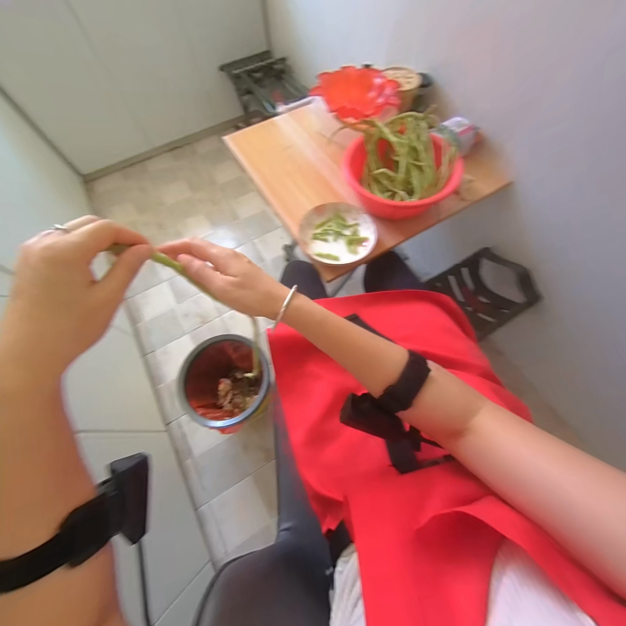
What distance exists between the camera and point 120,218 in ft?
4.405

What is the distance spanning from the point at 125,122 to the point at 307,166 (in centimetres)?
136.3

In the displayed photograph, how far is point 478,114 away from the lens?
74.0 centimetres

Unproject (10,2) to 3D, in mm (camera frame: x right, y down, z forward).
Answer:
(-1190, -1221, 1053)

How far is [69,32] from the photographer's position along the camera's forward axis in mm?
1177

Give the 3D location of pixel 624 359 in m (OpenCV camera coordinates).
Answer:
(0.657, 0.098, 0.565)

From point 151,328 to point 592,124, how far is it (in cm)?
139.4

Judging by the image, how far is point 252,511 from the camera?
87.2 centimetres

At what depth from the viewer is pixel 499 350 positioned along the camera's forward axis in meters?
1.021

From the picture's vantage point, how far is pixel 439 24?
0.724 metres

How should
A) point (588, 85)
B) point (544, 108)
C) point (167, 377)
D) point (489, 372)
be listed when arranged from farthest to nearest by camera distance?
point (167, 377)
point (544, 108)
point (588, 85)
point (489, 372)

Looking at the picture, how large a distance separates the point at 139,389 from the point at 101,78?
5.151ft

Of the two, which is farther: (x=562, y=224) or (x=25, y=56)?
(x=25, y=56)

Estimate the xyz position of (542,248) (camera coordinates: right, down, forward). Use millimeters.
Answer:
(591, -165, 689)

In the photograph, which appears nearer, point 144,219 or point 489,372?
point 489,372

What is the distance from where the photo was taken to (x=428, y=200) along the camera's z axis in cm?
59.1

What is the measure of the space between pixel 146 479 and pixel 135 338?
100.6 centimetres

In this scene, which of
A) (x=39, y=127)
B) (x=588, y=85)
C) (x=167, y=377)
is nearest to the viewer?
(x=588, y=85)

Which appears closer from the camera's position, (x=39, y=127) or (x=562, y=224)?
(x=562, y=224)

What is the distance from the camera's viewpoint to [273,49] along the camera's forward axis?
144.4 centimetres

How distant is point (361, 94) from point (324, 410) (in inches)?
32.71

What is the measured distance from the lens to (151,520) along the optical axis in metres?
0.744

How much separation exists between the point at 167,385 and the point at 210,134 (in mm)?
1533
